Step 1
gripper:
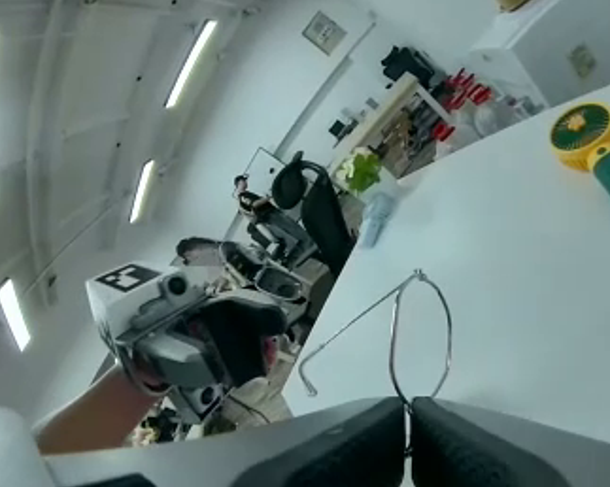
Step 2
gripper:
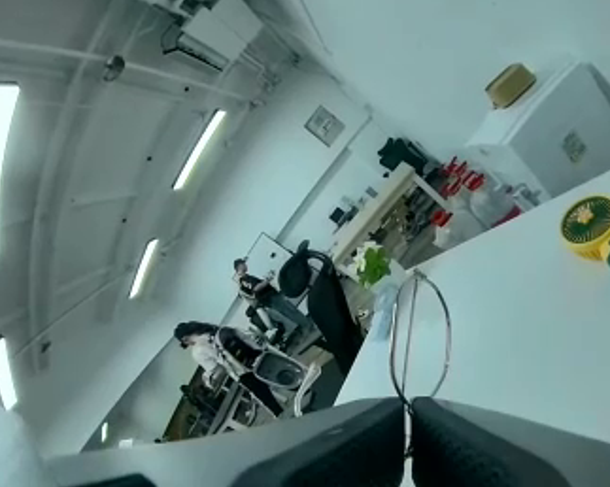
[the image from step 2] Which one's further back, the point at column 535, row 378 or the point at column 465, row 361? The point at column 465, row 361 is further.
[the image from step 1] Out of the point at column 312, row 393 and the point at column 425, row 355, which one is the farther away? The point at column 312, row 393, I'd say.
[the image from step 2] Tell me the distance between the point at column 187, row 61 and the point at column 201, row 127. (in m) About 1.707 meters apart.
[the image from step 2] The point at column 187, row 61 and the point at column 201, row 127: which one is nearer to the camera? The point at column 187, row 61 sits closer.
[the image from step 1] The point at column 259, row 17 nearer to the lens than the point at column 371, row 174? No.
